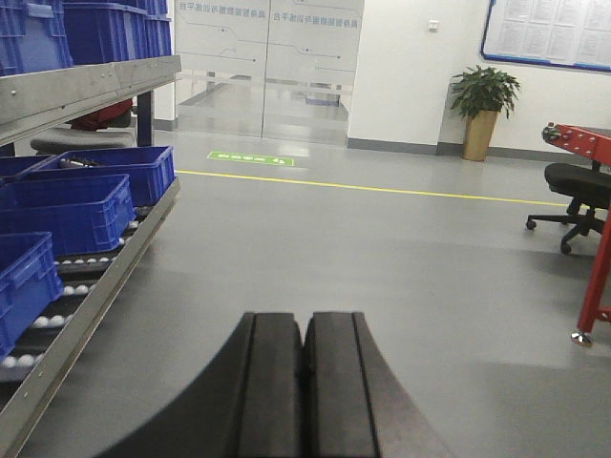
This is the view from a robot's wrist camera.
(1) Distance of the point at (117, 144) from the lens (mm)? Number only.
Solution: 2239
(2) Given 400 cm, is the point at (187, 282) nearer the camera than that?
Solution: Yes.
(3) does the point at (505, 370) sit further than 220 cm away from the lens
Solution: No.
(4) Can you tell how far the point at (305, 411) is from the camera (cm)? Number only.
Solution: 8.5
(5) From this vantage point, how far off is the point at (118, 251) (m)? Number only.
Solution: 1.412
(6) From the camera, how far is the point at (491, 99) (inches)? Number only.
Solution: 180.2
